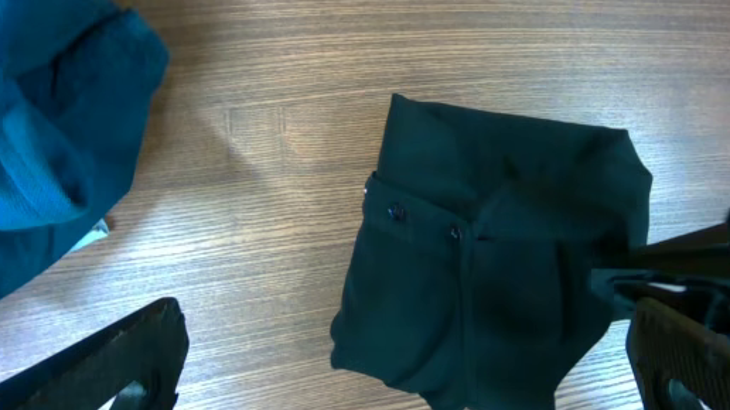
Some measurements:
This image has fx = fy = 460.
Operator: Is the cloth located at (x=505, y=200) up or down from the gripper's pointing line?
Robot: down
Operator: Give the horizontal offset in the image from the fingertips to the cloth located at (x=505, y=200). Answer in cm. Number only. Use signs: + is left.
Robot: -6
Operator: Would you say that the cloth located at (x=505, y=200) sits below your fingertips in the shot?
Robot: no
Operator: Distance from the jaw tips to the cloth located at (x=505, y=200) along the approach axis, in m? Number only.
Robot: 0.16
